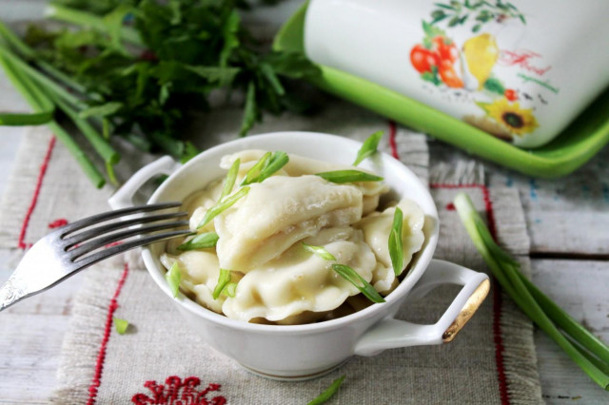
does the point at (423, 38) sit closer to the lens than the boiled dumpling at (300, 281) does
No

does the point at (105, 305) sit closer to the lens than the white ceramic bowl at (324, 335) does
No

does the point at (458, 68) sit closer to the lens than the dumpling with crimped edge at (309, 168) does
No

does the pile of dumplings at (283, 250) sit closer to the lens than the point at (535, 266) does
Yes

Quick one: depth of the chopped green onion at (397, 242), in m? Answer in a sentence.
The chopped green onion at (397, 242) lies at roughly 0.416 m from the camera.

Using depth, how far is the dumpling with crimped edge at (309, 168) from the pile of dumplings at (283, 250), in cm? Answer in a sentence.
The distance of the dumpling with crimped edge at (309, 168) from the pile of dumplings at (283, 250) is about 5.6 cm.

